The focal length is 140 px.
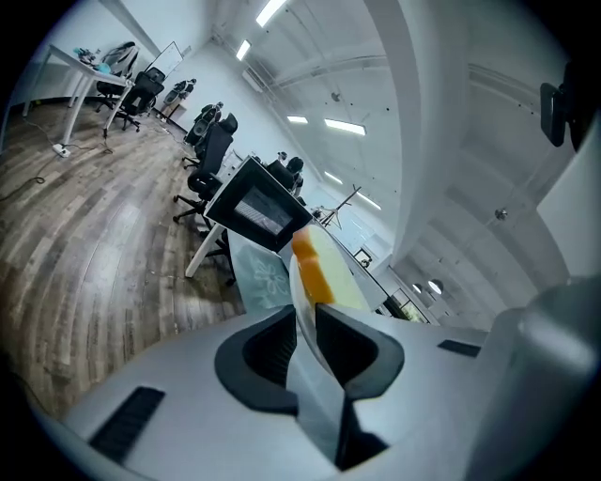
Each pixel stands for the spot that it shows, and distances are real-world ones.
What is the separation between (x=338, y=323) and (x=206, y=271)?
4.482 feet

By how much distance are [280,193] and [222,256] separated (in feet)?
4.127

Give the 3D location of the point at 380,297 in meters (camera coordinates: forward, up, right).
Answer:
(0.348, -0.171, 0.219)

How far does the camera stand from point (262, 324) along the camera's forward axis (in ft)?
0.239

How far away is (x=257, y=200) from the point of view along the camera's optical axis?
0.471m

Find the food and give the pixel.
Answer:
(315, 268)

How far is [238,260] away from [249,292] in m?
0.144

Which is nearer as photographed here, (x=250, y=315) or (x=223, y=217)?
(x=250, y=315)

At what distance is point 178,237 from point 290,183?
122.9cm

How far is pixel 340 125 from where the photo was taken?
8.077 ft

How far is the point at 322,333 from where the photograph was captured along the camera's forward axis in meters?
0.095

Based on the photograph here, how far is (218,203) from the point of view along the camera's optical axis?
15.87 inches

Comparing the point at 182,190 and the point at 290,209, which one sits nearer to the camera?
the point at 290,209

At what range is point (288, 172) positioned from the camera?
4.602 ft

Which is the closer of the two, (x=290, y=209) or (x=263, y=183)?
(x=263, y=183)

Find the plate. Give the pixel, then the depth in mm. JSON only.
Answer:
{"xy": [298, 283], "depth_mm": 115}

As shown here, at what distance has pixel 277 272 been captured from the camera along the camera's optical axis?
0.545m

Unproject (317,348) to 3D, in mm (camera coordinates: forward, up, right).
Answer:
(98, -91, 13)

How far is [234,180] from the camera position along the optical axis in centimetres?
39.0
